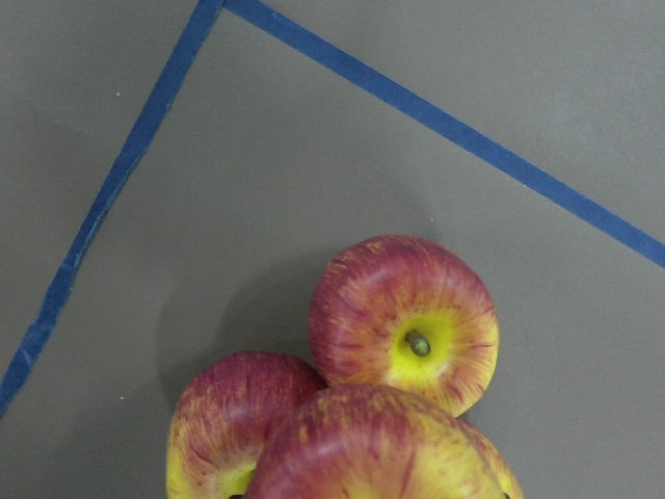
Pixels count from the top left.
The surface at column 80, row 244 is at a depth of 21 cm.
The surface at column 23, row 318 is at a depth of 21 cm.
The surface at column 538, row 308 is at a depth of 23 cm.
The surface at column 407, row 102 is at a depth of 21 cm.
The surface at column 85, row 154 is at a depth of 20 cm.
The surface at column 604, row 480 is at a depth of 24 cm.
